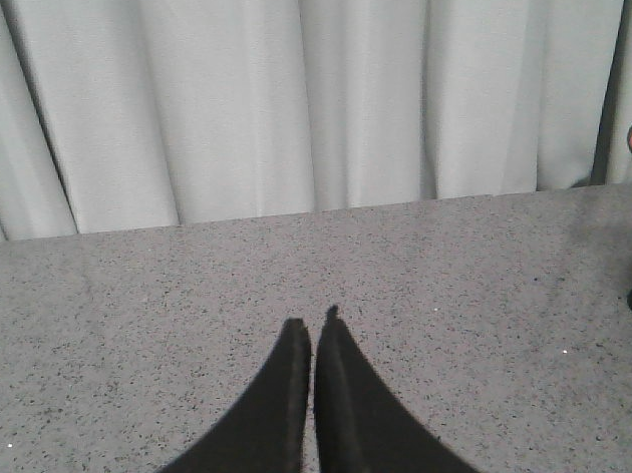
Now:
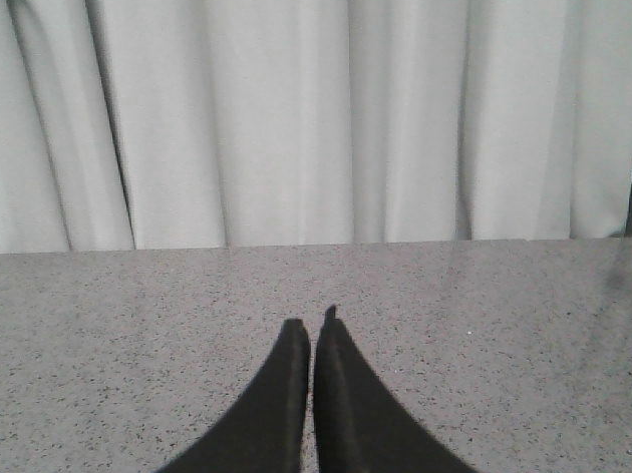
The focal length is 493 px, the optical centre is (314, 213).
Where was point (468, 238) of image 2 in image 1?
[434, 195]
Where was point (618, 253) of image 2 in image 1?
[584, 205]
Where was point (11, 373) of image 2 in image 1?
out of view
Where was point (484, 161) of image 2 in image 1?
[448, 116]
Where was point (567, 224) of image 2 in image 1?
[533, 176]
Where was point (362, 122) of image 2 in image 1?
[317, 81]
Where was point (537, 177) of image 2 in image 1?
[503, 131]
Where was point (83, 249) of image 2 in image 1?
[20, 237]
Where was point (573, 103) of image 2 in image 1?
[541, 49]
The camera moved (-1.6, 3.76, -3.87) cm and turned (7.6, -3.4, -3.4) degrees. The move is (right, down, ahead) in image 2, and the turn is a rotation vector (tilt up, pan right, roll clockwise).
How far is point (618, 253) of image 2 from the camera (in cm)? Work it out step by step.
Match in image 1: (584, 205)
Lens distortion: small
Corrected for the turn = (584, 205) rotated by (-7.6, 3.4, 3.4) degrees = (624, 289)
Parallax in y = 289 - 253 = 36 px
Pixels from centre = 289 - 213 = 76 px
Depth = (focal length * move down - pixels from centre * move ahead) / parallax = (493 * 3.76 - 76 * (-3.87)) / 36 = (1853.68 - (-294.12)) / 36 = 2147.8 / 36 = 59.7 cm
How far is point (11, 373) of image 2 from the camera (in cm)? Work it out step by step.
Match in image 1: out of view, so can't triangulate
Depth by eye ~ 38.2 cm
